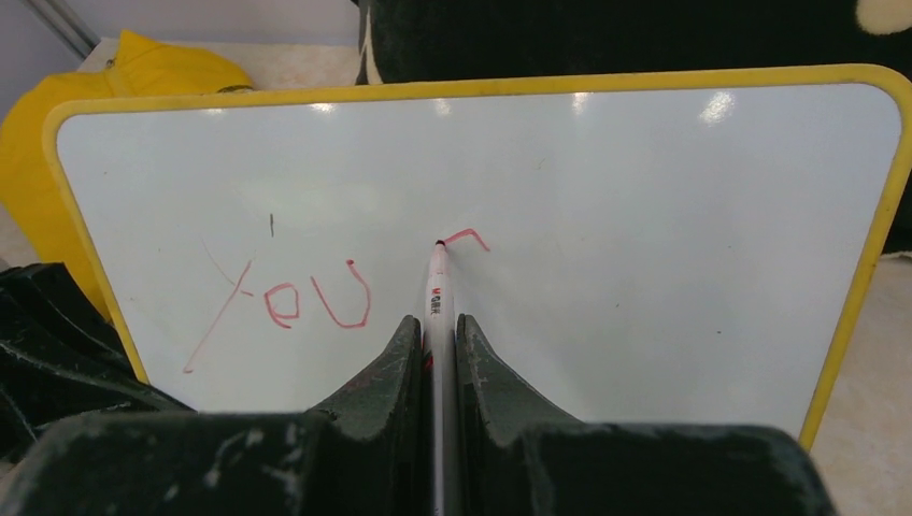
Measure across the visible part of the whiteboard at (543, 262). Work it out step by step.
Physical size ≈ 34.4 cm
Endpoints: (105, 281), (878, 248)
Size in pixels = √((878 - 105)² + (281 - 248)²) = 774 px
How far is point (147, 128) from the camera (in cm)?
19.7
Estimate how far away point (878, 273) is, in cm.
36.6
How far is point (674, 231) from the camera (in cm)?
18.4
